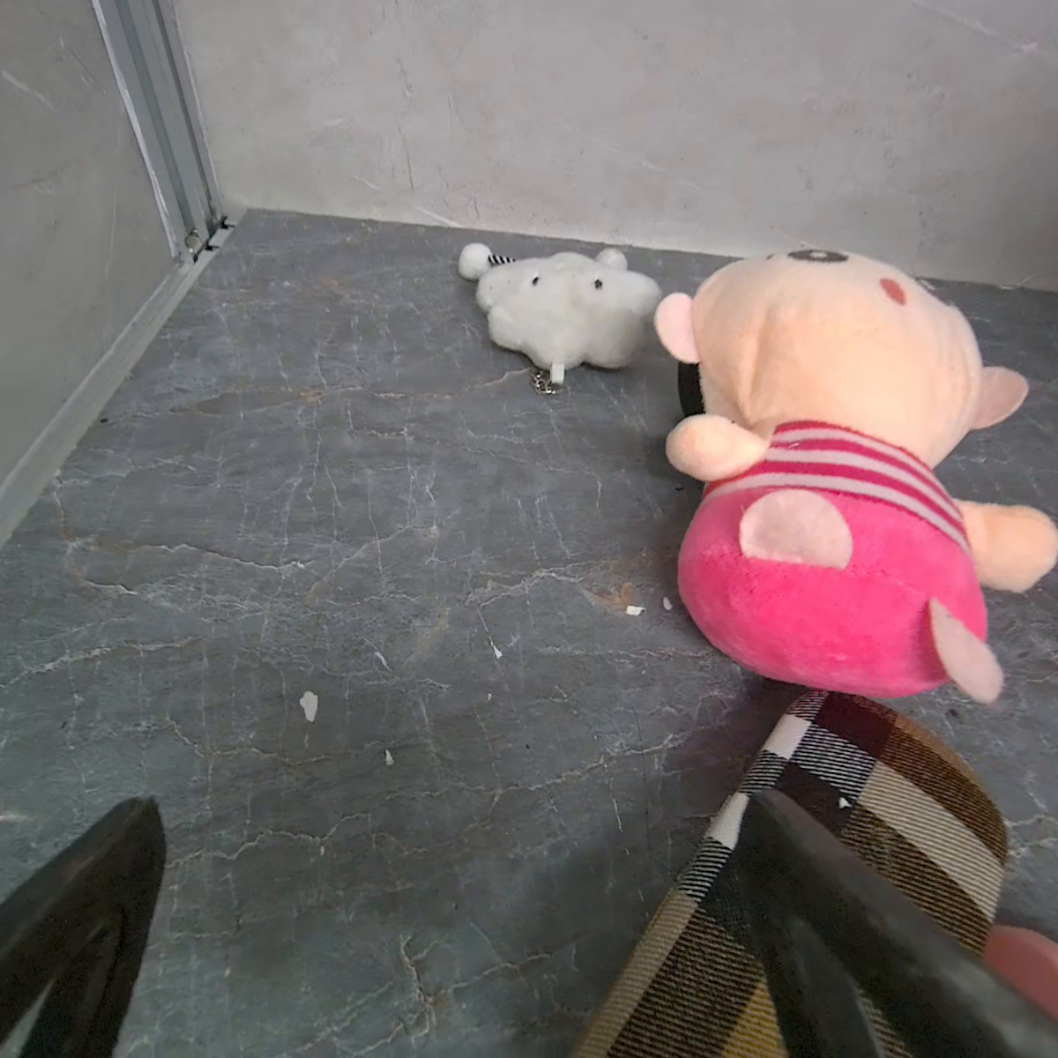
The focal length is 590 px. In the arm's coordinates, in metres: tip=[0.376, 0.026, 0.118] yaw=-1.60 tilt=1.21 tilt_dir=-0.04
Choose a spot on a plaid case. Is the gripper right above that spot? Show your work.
Plaid case: at (848, 758)
Where the gripper would land: (446, 950)
Offset right in the picture ≈ 0.117 m
Offset up in the picture ≈ 0.037 m
Picture right, in the arm's axes = (cos(yaw), sin(yaw)) = (cos(-1.60), sin(-1.60)) = (-0.029, -1.000)
Picture up, in the arm's axes = (-sin(yaw), cos(yaw)) = (1.000, -0.029)
Move = offset right × picture right + offset up × picture up = 0.117 × (-0.029, -1.000) + 0.037 × (1.000, -0.029) = (0.034, -0.118) m
New position = tip + move = (0.376, 0.026) + (0.034, -0.118) = (0.410, -0.092) m
Length of the move = √(0.034² + (-0.118)²) = 0.123 m
Lined up (within 0.02 m)? 0.123 ≥ 0.02, so no
